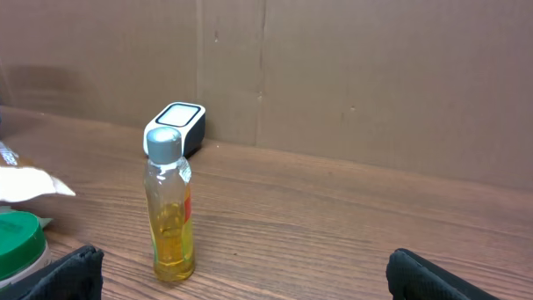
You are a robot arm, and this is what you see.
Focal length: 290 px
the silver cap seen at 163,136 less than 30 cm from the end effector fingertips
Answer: yes
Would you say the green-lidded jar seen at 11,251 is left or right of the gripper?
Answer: left
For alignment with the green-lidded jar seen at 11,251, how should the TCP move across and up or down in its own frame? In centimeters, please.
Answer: left: 19.5 cm, then down: 9.3 cm
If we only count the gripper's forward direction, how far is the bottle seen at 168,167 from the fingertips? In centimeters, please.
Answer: around 16.0 cm
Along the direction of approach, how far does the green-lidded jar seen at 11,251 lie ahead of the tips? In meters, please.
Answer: around 0.103 m
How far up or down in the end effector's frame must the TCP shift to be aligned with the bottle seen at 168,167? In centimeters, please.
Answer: down: 4.5 cm
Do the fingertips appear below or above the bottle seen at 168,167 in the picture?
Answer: below
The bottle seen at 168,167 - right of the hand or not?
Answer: no
